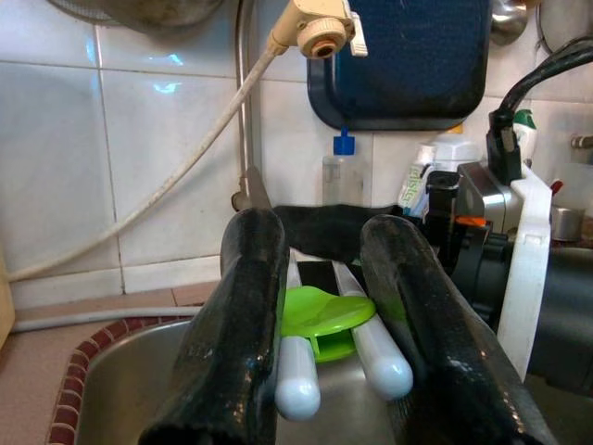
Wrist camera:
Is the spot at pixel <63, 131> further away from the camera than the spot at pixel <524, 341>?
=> Yes
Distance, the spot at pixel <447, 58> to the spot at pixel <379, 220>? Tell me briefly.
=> I'd say 52.6 centimetres.
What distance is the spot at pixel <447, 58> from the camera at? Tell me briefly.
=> The depth is 52.8 centimetres.
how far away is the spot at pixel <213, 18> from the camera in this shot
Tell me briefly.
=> I'd estimate 46.3 centimetres.
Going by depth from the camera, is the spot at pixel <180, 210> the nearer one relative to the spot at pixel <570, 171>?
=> Yes
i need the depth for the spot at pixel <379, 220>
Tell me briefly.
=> Looks like 9.6 centimetres.
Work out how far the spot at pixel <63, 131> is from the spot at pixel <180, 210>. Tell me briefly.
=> 15.6 centimetres
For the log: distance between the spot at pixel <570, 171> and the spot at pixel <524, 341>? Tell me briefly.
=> Best guess: 79.3 centimetres.
